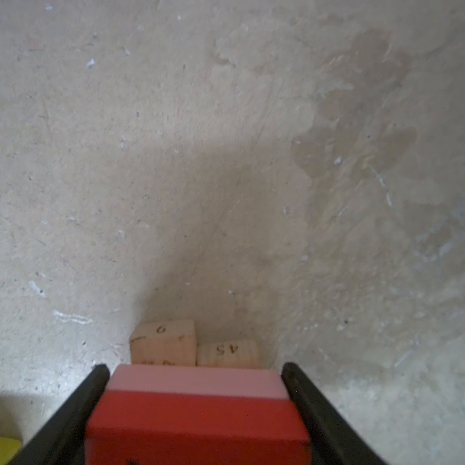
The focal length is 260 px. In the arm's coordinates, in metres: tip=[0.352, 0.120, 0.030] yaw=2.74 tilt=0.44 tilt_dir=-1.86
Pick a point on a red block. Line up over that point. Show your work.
Red block: at (144, 428)
Going straight down, the gripper lands at: (190, 381)
Offset right in the image: about -0.011 m
Offset up in the image: about 0.002 m
Image right, in the arm's axes = (cos(yaw), sin(yaw)) = (cos(2.74), sin(2.74)) = (-0.920, 0.391)
Image up, in the arm's axes = (-sin(yaw), cos(yaw)) = (-0.391, -0.920)
Move = offset right * image right + offset up * image up = -0.011 * (-0.920, 0.391) + 0.002 * (-0.391, -0.920) = (0.009, -0.006) m
Target = tip + move = (0.352, 0.120) + (0.009, -0.006) = (0.361, 0.114) m
Distance to move = sqrt(0.009^2 + (-0.006)^2) = 0.011 m
Lined up to begin with (within 0.02 m)? 0.011 < 0.02, so yes
